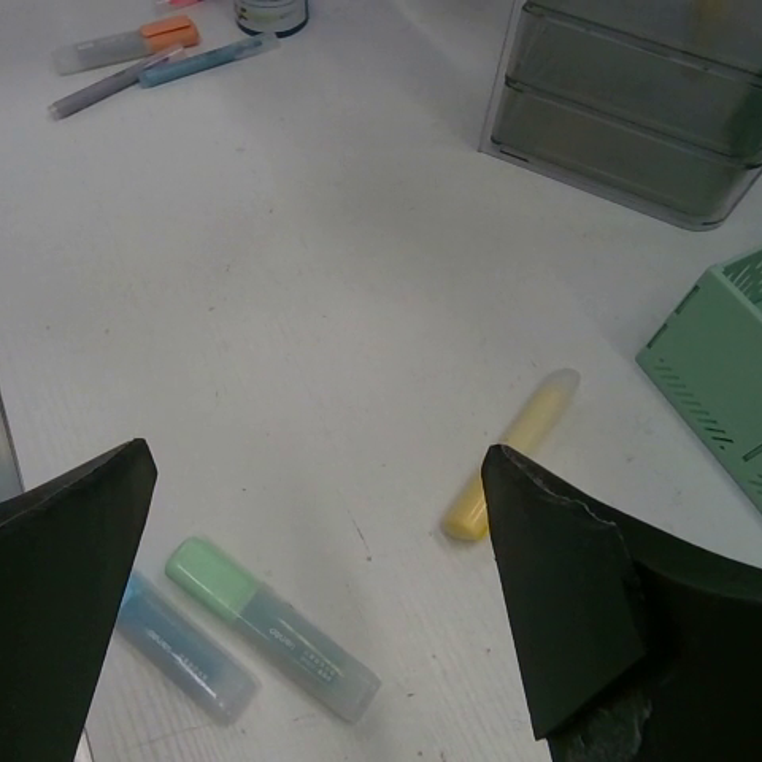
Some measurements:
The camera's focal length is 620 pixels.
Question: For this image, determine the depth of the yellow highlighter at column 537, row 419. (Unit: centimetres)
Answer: 35.4 cm

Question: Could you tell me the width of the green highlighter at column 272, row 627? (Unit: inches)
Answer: 1.0 in

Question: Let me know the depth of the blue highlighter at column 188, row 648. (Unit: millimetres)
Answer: 295 mm

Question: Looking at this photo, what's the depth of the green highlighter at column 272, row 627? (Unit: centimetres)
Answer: 30.4 cm

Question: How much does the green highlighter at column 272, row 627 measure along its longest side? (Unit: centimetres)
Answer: 12.0 cm

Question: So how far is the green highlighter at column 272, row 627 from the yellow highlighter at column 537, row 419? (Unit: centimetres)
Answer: 18.3 cm

